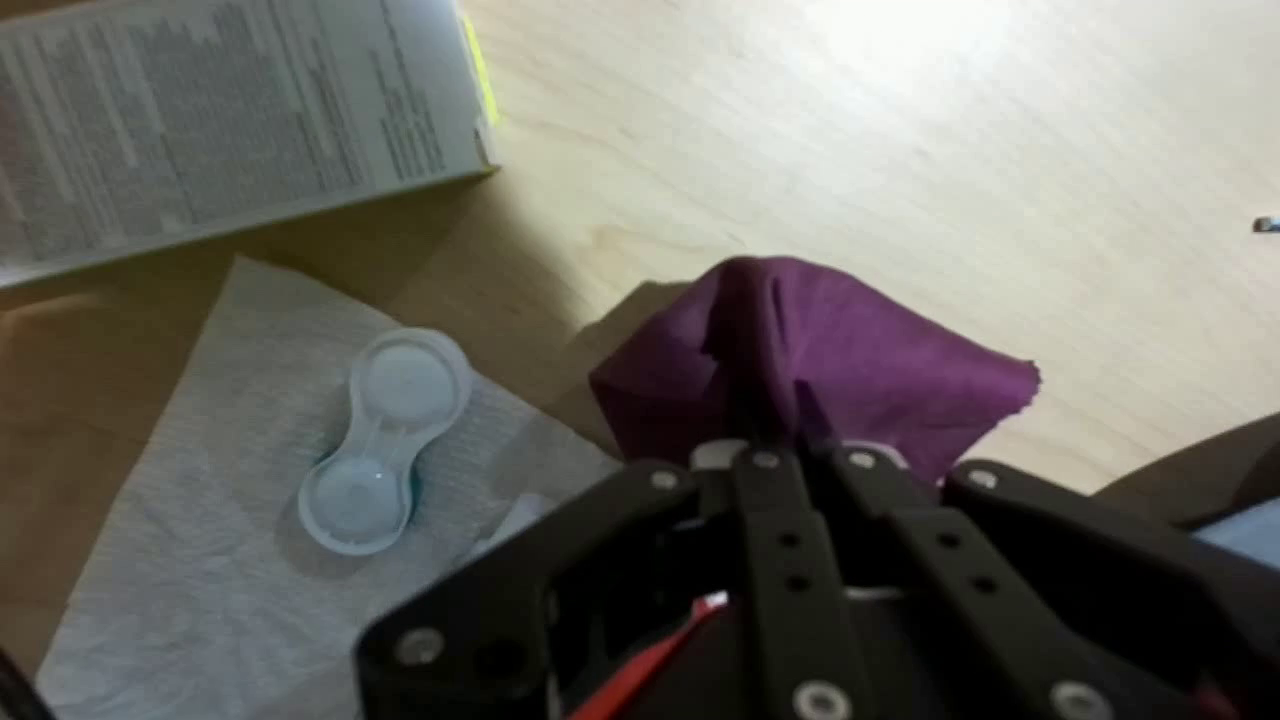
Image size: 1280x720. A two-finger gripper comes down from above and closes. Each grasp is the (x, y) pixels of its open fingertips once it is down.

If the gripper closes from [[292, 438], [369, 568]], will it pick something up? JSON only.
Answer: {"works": true}

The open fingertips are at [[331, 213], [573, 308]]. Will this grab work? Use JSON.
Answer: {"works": false, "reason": "misses"}

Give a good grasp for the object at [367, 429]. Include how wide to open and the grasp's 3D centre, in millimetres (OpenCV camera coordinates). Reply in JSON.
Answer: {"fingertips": [[313, 400], [471, 467]], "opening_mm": 47, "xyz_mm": [-71, 21, 207]}

